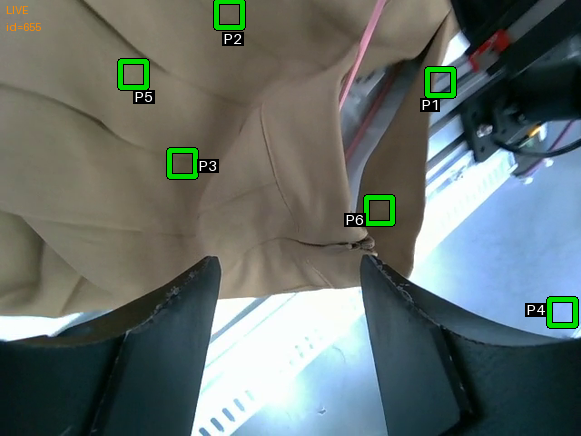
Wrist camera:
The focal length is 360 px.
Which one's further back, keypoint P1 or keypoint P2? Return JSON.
{"value": "keypoint P1"}
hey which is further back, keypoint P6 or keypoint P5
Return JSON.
{"value": "keypoint P6"}
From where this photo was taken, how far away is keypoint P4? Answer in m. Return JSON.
{"value_m": 0.567}
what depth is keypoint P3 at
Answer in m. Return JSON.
{"value_m": 0.234}
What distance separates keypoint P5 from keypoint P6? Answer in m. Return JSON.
{"value_m": 0.190}
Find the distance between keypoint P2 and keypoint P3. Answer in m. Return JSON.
{"value_m": 0.097}
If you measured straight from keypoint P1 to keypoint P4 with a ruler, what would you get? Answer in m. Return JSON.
{"value_m": 0.464}
